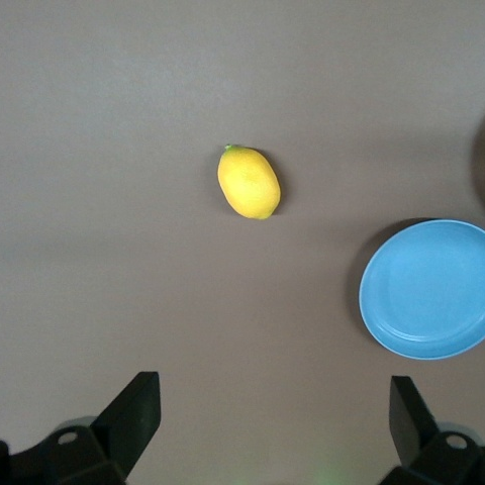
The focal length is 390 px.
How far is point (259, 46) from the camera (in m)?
0.436
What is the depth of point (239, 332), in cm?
55.0
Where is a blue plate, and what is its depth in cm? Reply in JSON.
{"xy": [437, 283], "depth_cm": 52.3}
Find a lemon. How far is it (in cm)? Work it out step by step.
Location: (249, 182)
Edge pixels: (229, 144), (266, 217)
Size in the image = √((266 - 229)² + (217 - 144)²) = 82 px
True size ≈ 9.4 cm
Depth = focal length · true size / size in the image = 390 · 9.4 / 82 = 44.7 cm
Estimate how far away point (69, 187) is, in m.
0.484
